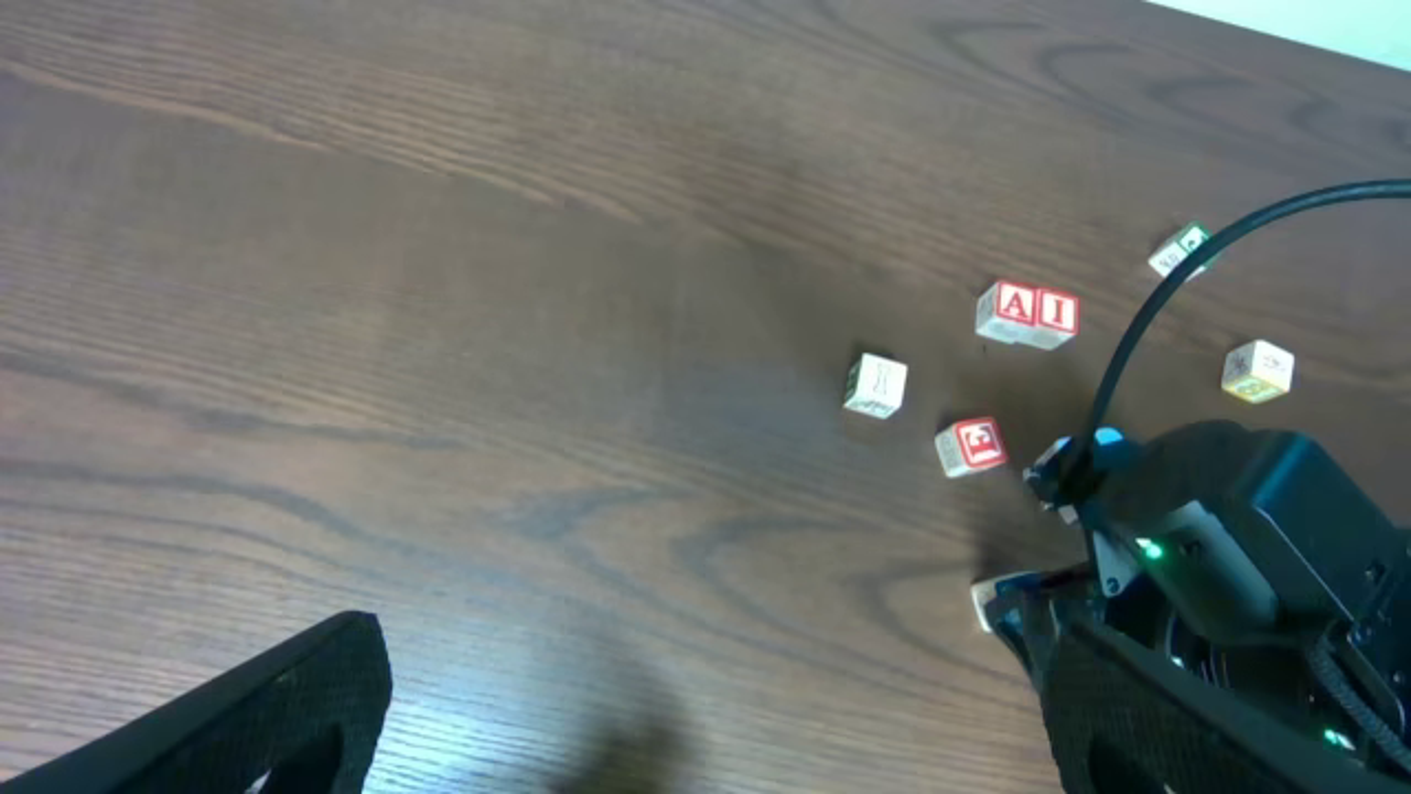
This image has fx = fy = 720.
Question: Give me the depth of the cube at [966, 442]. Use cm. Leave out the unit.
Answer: 45.2

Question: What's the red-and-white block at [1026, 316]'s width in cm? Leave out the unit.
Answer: 4.0

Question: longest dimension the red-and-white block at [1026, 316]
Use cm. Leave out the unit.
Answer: 6.7

